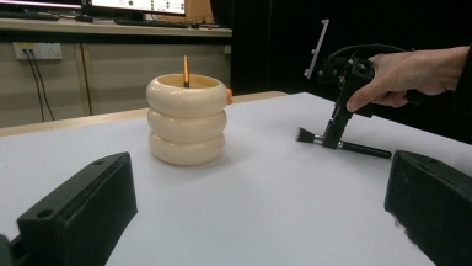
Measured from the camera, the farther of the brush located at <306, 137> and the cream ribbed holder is the brush.
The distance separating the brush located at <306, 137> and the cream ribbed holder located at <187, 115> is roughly 22.0cm.
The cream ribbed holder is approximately 9.8cm in width.
